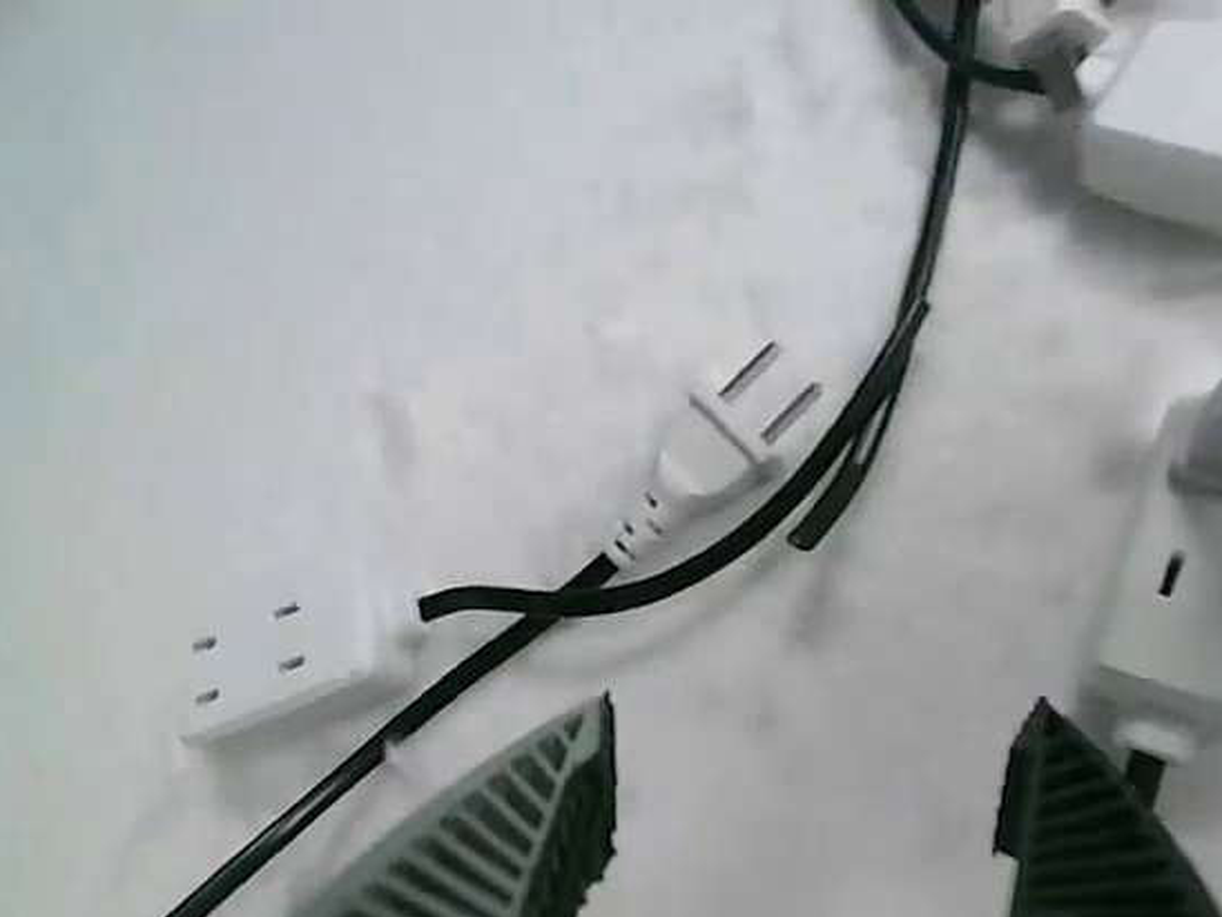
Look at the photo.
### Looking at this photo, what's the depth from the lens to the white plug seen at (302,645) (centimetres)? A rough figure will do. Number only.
21

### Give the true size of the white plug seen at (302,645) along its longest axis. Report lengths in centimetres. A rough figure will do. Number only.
5

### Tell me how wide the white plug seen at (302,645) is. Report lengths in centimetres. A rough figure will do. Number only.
3

